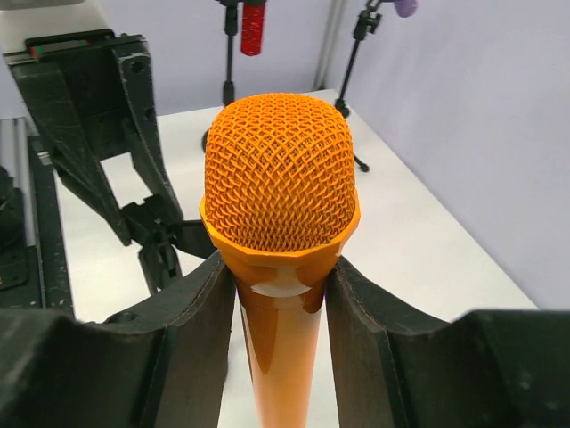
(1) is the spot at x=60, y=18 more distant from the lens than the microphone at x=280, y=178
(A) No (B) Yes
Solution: (B) Yes
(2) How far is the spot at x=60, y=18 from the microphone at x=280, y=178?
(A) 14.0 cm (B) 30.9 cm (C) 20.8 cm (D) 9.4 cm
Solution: (C) 20.8 cm
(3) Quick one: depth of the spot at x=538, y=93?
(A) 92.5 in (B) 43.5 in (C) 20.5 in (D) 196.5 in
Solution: (C) 20.5 in
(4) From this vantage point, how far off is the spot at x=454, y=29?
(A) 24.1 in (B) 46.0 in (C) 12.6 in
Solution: (A) 24.1 in
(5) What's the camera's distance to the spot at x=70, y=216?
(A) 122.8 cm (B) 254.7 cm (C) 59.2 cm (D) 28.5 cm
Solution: (C) 59.2 cm
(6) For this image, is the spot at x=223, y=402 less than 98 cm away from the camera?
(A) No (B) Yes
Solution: (B) Yes
